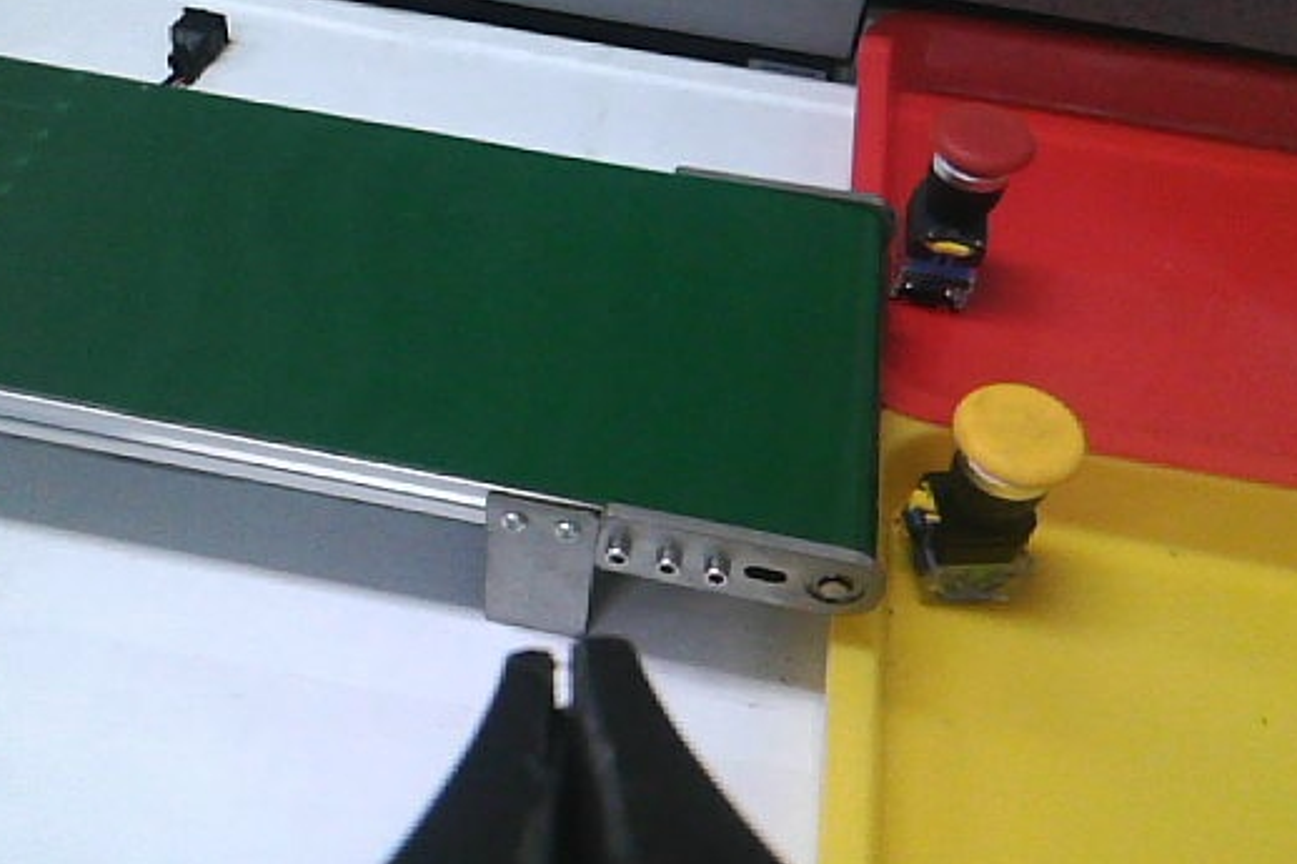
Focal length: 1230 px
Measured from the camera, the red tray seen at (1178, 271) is 52 cm away.
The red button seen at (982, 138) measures 4 cm across.
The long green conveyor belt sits 39 cm from the camera.
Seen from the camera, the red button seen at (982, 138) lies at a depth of 45 cm.
